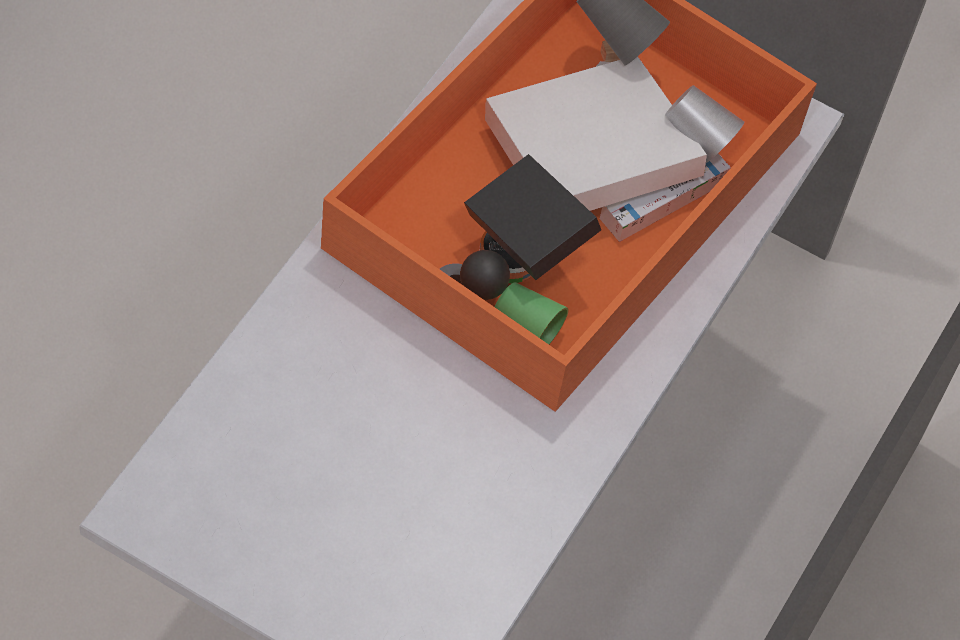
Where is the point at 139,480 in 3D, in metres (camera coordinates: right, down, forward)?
(-0.435, 0.205, 3.035)

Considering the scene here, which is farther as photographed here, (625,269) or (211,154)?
(211,154)

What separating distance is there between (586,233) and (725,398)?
0.946m

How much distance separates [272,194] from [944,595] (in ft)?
4.362

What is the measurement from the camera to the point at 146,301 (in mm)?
3997

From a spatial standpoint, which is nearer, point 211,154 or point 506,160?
point 506,160

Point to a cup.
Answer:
(704, 121)

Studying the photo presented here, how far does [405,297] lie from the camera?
10.455ft

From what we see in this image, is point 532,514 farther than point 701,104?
No

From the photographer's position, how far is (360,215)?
313.4cm

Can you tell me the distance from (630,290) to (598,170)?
0.211 m

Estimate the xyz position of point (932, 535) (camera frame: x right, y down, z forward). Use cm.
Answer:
(74.2, 35.4, 389.3)

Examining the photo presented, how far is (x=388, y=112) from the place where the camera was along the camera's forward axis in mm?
4250

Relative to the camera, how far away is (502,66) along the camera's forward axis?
340.3 centimetres

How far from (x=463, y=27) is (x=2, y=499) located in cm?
124.8

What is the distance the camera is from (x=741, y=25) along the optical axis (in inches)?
150.41

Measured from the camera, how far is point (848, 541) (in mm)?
3106

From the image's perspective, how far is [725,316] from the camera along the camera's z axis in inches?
160.76

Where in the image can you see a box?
(597,133)
